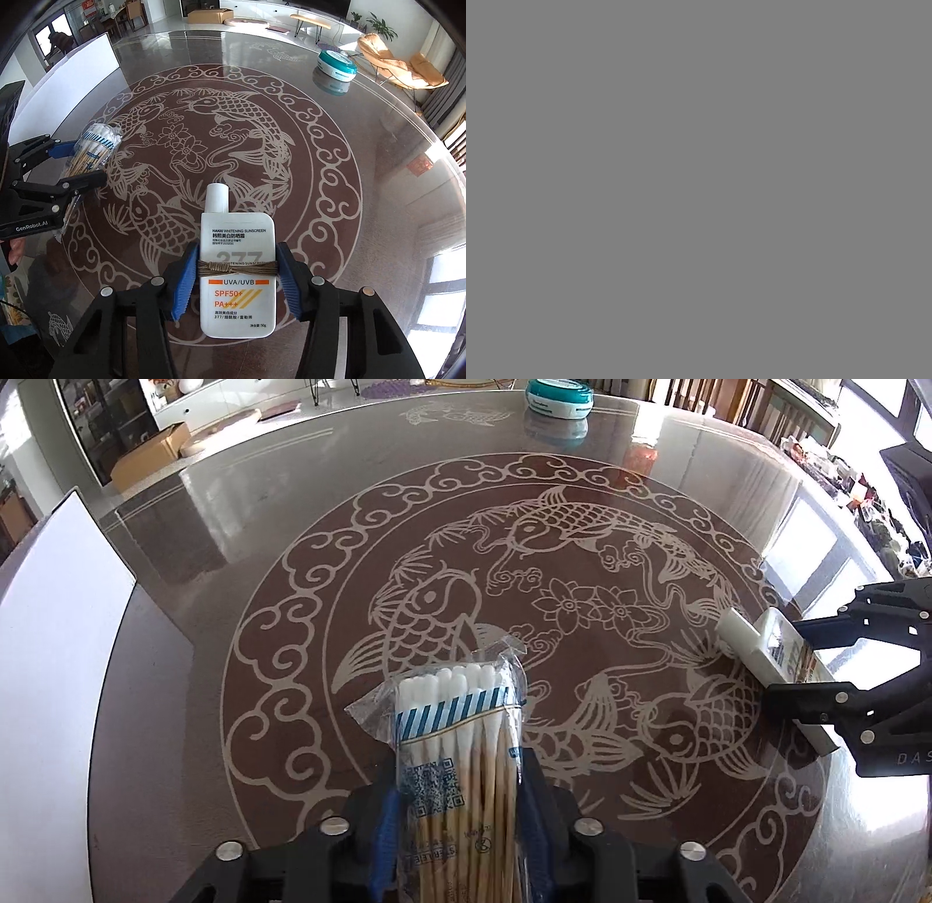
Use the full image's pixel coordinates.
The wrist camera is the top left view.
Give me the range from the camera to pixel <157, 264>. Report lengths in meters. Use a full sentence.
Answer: Pixel <157, 264> appears at a camera distance of 0.126m.
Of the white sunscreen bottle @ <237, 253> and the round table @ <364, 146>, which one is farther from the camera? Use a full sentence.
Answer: As for the round table @ <364, 146> and the white sunscreen bottle @ <237, 253>, the farther away is the round table.
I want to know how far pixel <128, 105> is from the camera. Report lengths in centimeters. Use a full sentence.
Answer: Pixel <128, 105> lies at roughly 19.4cm from the camera.
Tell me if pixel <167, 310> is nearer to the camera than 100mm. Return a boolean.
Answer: true
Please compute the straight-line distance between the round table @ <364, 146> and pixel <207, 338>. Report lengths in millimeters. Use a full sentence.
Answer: The distance separating the round table @ <364, 146> and pixel <207, 338> is roughly 251mm.
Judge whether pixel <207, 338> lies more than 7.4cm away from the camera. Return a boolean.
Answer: true
